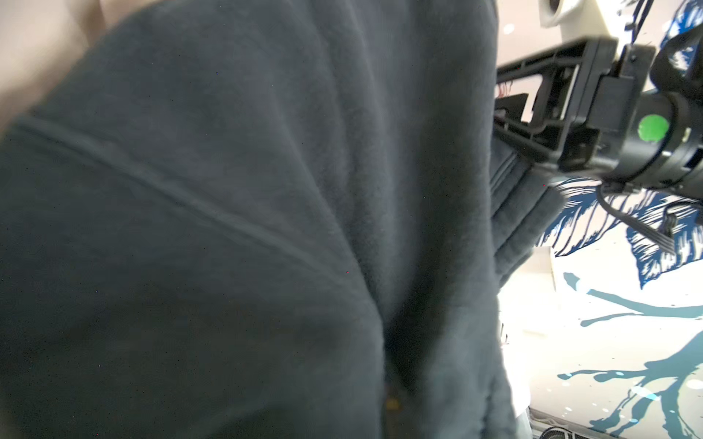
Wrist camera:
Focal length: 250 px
### Checking: how far is the spot at pixel (569, 59) from the spot at pixel (203, 83), in mm?
187

### Say the depth of the spot at pixel (569, 59). Measure in mm.
140

### Now find how far the spot at pixel (388, 386) is from the spot at pixel (607, 309). Measure in mm.
519

### What's nearer the camera in this picture, the spot at pixel (571, 405) or the spot at pixel (632, 109)?
spot at pixel (632, 109)

### In this picture, how far from the camera is the spot at pixel (388, 386), in mm?
70

